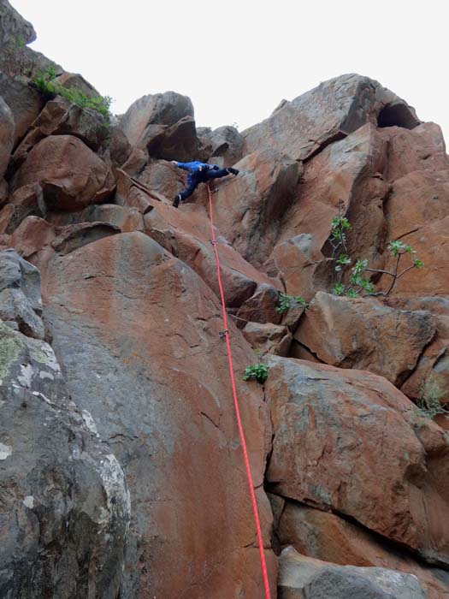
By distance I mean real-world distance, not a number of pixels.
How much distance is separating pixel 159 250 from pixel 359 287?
4235 millimetres

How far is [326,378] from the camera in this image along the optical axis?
575 cm

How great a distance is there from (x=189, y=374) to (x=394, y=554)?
9.24 ft

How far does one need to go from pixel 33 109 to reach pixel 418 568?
10671mm

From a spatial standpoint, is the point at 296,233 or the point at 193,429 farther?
the point at 296,233

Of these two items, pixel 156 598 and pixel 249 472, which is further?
pixel 249 472

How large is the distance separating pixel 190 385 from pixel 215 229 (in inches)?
222

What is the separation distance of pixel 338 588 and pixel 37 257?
5562 millimetres

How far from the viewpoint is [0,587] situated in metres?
2.15

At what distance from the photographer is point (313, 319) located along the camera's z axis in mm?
7352

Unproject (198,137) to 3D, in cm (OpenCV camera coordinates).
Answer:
(-81, -512, 1430)

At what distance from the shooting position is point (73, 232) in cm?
709

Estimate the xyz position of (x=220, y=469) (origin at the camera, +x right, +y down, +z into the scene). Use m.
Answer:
(-0.04, 1.78, 4.75)

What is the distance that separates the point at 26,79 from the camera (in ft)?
32.9

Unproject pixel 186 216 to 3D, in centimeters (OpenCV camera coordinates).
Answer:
(-85, -184, 1000)

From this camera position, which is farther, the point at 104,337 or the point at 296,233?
the point at 296,233

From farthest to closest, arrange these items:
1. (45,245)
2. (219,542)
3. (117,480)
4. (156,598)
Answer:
(45,245)
(219,542)
(156,598)
(117,480)

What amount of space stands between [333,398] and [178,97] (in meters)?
11.5

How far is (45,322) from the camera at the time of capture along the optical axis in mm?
5176

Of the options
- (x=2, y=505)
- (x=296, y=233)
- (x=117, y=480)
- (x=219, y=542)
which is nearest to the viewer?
(x=2, y=505)

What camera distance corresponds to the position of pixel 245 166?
36.8 ft

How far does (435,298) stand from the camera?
309 inches

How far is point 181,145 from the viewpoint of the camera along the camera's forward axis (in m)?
13.3
